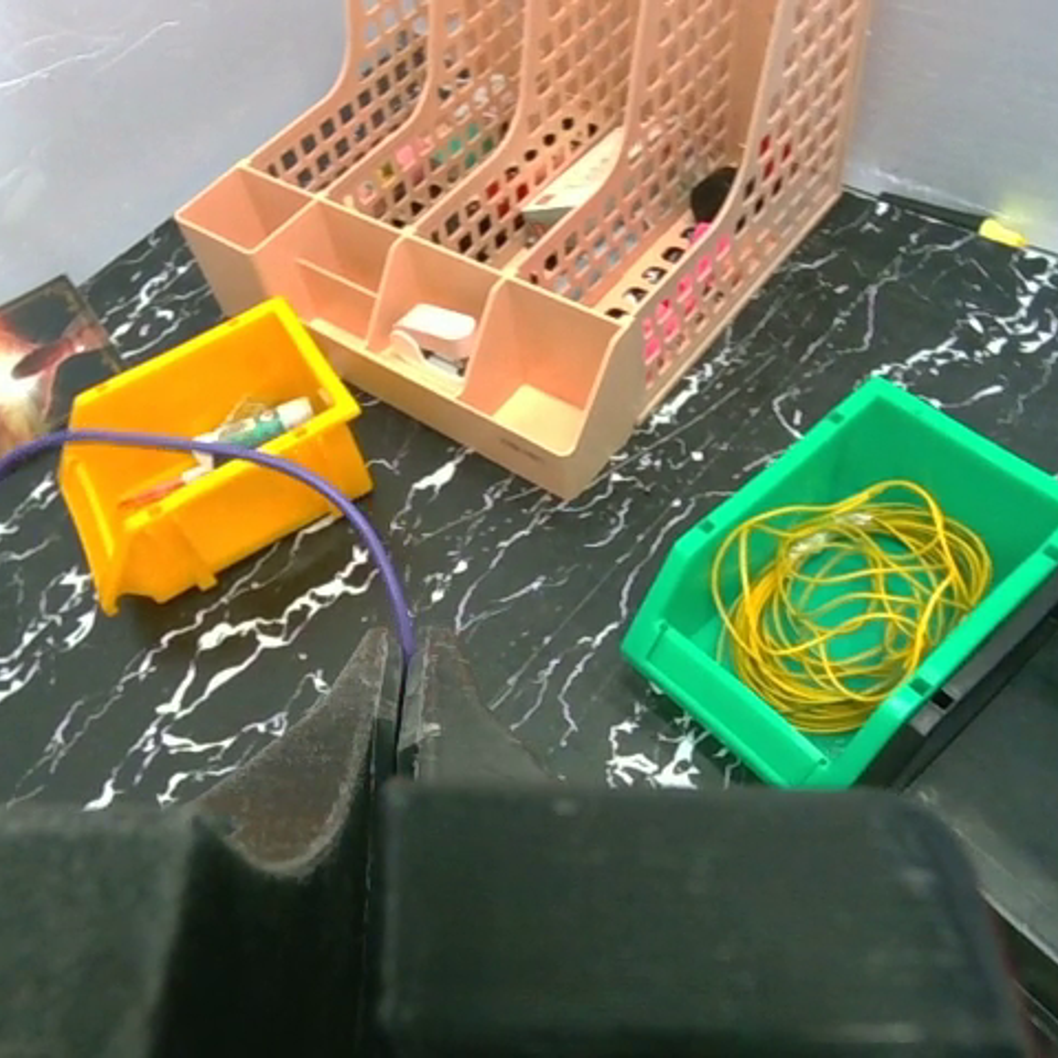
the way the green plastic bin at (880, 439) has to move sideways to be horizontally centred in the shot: left.
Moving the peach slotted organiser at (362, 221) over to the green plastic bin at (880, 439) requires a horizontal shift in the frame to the right.
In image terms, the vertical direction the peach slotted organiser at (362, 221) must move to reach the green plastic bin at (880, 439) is down.
